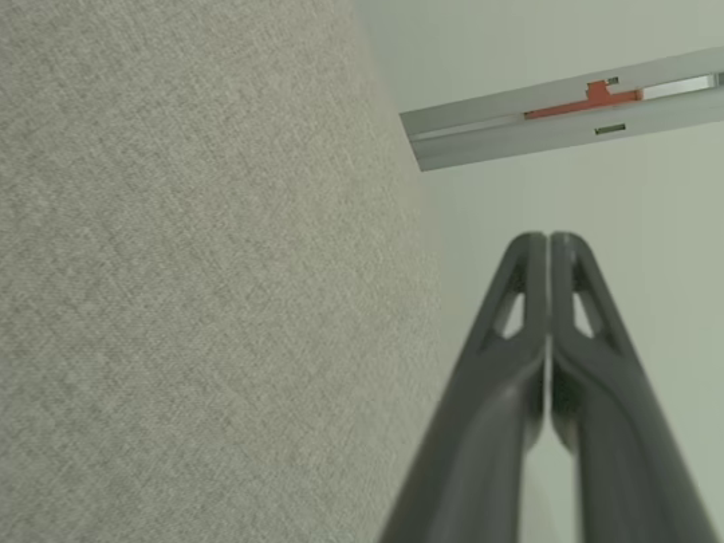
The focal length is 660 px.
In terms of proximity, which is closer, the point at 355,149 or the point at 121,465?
the point at 121,465

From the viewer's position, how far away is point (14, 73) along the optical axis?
0.187 meters

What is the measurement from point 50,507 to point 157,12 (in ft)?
0.499

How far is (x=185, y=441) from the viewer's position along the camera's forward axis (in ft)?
0.726

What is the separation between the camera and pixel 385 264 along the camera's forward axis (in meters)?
0.358

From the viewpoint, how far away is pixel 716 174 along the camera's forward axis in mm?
662

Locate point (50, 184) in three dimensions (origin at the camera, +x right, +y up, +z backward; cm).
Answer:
(-7.9, 2.3, -19.2)

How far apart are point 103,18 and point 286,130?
93 millimetres

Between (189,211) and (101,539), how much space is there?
0.099 meters

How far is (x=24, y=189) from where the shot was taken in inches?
7.31

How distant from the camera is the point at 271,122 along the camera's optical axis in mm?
283

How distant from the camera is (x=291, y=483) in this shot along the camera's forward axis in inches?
10.32

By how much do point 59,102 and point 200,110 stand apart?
0.055m

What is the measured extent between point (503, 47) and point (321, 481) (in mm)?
522

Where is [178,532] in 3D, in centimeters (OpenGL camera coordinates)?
(-5.2, -7.7, -21.6)

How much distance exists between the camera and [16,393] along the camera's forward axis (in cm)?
18.0

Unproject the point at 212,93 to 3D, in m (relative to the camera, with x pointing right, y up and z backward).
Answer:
(-0.053, 0.066, -0.253)

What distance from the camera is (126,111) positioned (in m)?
0.217

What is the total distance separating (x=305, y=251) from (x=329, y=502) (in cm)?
10.3

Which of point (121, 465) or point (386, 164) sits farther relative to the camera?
point (386, 164)
